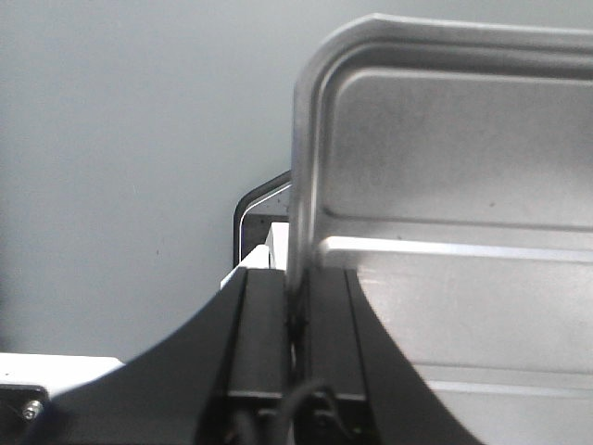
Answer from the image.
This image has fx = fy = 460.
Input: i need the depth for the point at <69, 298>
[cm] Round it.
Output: 105
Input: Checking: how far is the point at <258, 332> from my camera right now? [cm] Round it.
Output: 10
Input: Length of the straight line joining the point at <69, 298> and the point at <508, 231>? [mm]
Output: 1100
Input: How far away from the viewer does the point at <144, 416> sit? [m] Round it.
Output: 0.06
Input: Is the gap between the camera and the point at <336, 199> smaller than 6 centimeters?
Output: No.
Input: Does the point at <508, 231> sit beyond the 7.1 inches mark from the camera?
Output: No.
